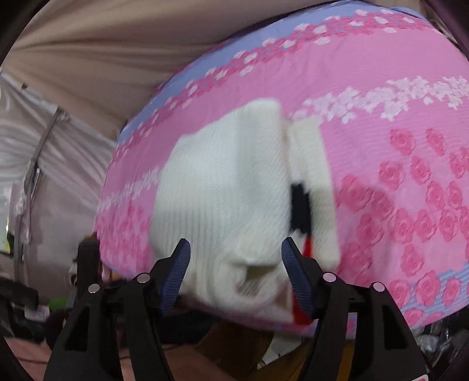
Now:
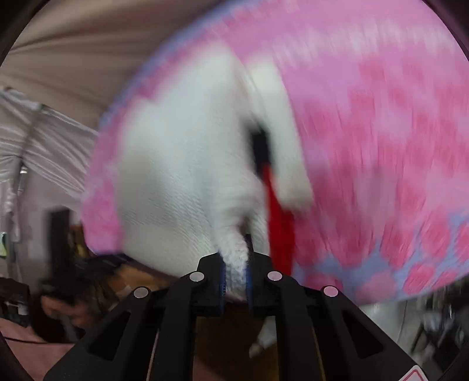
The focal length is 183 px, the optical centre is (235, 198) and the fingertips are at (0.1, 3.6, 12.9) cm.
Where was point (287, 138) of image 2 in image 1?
[325, 203]
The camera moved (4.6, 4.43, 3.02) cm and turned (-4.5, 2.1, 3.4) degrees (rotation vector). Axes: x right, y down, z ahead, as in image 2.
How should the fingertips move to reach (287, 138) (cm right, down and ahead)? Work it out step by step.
Match in image 1: (325, 203)
Lens distortion: too large to triangulate
Depth by eye ≈ 14.7 cm
Right of the camera ≈ 4.5 cm
Down from the camera ≈ -5.1 cm
Offset = (right, down, depth) − fingertips = (4.5, -5.1, 14.7) − (0.1, 3.6, 12.9) = (4.4, -8.7, 1.8) cm
Would the fingertips close on that exact spot? no
